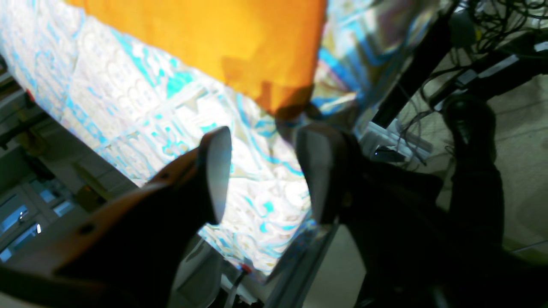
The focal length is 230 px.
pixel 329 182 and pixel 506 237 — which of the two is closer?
pixel 329 182

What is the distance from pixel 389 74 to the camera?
10.9cm

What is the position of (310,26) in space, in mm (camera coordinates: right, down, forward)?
(13, -55, 97)

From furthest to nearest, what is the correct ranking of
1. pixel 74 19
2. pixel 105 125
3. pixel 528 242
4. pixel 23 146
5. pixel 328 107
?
pixel 23 146 > pixel 528 242 > pixel 105 125 > pixel 74 19 > pixel 328 107

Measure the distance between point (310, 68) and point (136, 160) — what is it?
1.238 feet

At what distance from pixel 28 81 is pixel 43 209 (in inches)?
98.01

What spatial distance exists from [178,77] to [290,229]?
164 mm

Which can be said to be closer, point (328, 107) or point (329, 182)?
point (329, 182)

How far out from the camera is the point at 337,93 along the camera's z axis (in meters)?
0.110

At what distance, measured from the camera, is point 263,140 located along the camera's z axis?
0.160m

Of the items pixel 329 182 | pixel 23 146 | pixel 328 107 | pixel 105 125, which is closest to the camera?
pixel 329 182

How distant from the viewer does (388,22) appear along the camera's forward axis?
85 mm

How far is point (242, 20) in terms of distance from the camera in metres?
0.113

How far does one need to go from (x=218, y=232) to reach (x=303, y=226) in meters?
0.187

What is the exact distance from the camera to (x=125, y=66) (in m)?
0.214

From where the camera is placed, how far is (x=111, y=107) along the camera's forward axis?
0.297m

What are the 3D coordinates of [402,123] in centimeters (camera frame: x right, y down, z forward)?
(44.9, -12.0, 83.9)

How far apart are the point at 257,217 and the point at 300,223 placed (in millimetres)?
47

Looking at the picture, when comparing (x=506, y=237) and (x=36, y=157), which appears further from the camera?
(x=36, y=157)

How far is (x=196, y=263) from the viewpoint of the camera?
2187 mm

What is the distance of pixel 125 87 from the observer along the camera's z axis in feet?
0.800

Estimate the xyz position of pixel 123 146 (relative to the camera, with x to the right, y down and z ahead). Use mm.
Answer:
(-257, -16, 383)

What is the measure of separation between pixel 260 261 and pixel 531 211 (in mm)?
1054
